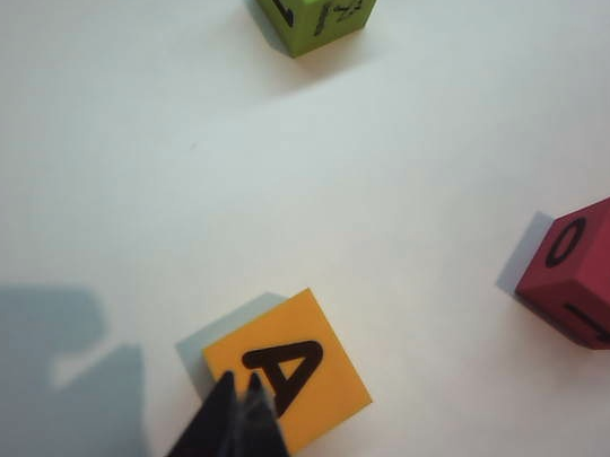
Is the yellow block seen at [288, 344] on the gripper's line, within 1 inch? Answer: no
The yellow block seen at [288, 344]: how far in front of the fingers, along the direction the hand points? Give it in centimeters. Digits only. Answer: 8.2
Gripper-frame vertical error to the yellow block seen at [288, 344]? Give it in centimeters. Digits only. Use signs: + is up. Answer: -7.2
